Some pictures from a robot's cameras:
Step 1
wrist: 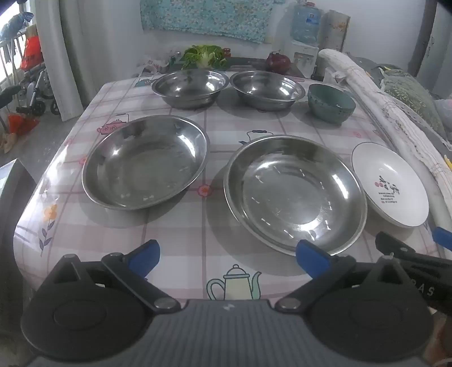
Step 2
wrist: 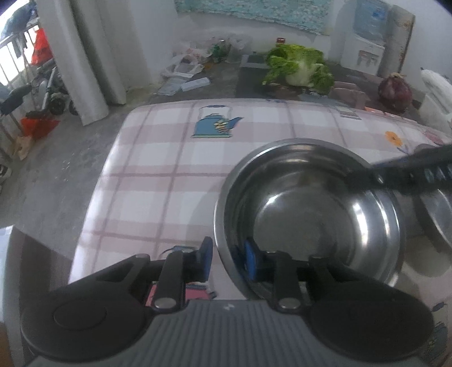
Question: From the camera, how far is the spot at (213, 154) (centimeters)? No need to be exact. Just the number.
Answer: 25

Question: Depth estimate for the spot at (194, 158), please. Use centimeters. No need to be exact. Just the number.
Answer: 25

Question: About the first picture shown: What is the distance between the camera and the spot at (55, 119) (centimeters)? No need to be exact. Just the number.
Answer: 129

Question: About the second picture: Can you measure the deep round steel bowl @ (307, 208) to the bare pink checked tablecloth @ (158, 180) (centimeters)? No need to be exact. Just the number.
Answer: 17

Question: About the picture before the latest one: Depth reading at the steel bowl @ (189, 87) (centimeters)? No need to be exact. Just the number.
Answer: 45

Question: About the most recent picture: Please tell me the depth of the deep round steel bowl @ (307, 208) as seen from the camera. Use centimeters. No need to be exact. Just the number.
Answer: 19

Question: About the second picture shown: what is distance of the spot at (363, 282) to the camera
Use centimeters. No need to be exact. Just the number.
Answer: 6

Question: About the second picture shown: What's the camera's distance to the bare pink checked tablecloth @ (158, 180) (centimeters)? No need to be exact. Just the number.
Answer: 24

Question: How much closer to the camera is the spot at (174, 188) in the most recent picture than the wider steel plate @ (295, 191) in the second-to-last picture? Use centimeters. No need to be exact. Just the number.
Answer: 6

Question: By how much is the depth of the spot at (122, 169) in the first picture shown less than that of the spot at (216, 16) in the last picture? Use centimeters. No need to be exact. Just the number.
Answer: 98

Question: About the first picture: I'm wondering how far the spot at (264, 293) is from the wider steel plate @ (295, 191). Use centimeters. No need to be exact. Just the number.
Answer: 15

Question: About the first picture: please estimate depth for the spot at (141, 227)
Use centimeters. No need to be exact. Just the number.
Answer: 25

